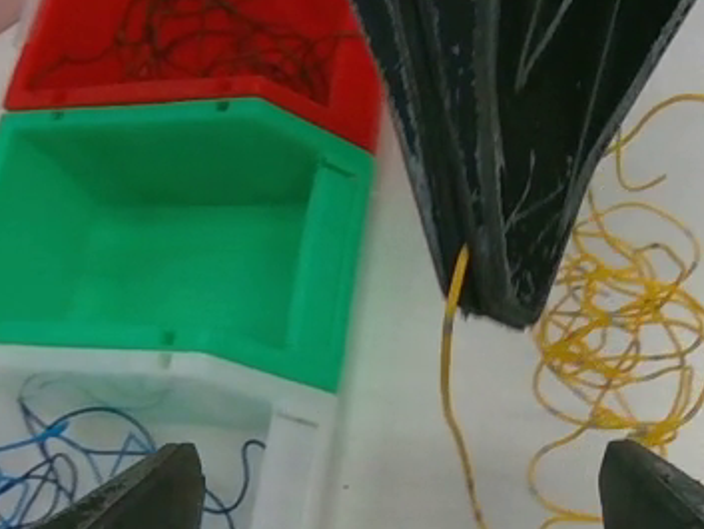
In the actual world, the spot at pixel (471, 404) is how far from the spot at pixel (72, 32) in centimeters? about 28.9 cm
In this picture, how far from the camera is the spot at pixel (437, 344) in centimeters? about 40.3 cm
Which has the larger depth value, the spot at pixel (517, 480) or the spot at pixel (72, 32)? the spot at pixel (72, 32)
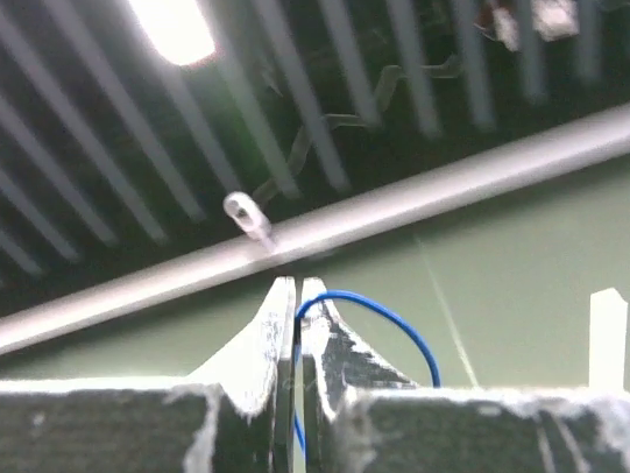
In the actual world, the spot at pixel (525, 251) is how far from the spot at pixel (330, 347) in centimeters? about 85.9 cm
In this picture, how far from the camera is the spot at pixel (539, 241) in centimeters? about 87.6 cm
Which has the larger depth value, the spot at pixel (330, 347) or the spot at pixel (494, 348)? the spot at pixel (494, 348)
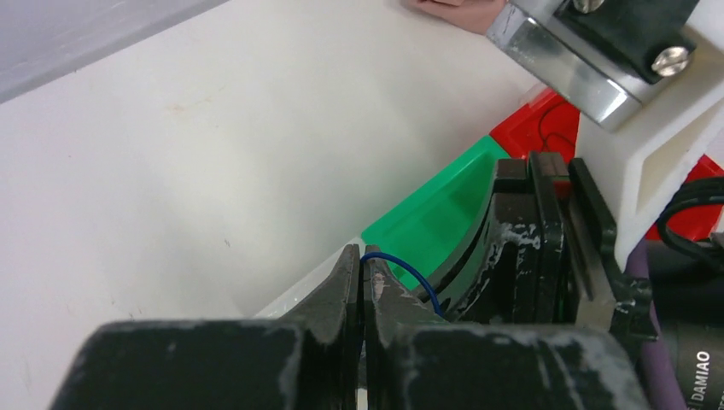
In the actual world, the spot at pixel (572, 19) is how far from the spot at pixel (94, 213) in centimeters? about 36.7 cm
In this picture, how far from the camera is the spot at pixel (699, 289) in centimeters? about 10.0 cm
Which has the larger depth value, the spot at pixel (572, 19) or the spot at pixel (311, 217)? the spot at pixel (311, 217)
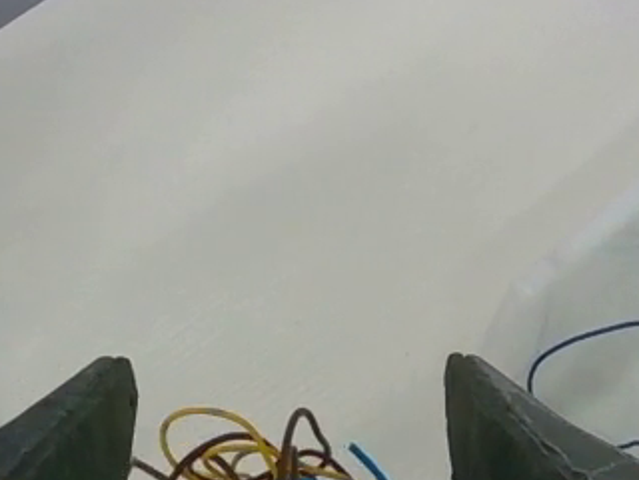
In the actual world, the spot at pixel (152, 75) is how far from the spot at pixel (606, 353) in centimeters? about 30.9 cm
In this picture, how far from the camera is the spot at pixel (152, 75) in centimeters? about 52.0 cm
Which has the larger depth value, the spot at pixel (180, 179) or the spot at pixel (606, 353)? the spot at pixel (180, 179)
